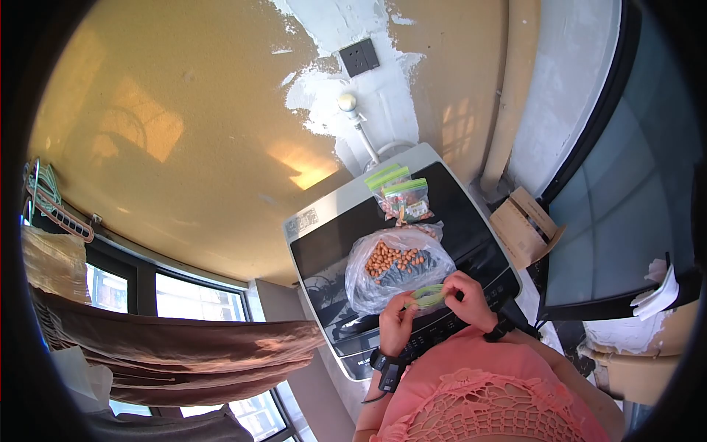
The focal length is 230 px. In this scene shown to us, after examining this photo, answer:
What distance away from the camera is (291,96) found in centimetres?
48.9

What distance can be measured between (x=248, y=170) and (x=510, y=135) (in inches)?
42.03

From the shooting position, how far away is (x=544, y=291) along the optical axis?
3.107 ft

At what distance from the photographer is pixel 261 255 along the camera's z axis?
103.9cm

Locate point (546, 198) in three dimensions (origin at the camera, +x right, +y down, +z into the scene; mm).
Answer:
(1196, -118, 1140)

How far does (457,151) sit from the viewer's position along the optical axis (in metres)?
1.03

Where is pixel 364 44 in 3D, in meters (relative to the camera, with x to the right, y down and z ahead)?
(-0.005, -0.423, 0.435)

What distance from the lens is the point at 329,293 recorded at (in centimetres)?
125.8

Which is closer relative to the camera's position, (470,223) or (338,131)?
(338,131)

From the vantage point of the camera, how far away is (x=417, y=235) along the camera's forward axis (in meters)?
0.50

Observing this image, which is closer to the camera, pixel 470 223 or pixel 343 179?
pixel 343 179

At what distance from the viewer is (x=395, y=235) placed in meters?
0.50

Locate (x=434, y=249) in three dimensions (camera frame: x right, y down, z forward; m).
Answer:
(0.153, 0.075, 0.489)

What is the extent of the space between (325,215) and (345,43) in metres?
0.48

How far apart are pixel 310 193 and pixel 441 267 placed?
1.795ft

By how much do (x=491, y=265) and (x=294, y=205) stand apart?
88.4 cm

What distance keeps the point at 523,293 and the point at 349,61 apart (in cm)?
149.8

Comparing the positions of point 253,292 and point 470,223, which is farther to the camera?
point 470,223

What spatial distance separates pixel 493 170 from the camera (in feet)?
3.57

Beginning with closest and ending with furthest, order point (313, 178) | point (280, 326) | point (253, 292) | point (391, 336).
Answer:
point (391, 336) → point (280, 326) → point (313, 178) → point (253, 292)

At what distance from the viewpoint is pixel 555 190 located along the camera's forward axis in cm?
102.3

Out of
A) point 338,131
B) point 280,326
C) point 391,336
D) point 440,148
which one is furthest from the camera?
point 440,148

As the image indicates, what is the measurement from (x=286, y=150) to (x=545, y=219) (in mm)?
1228
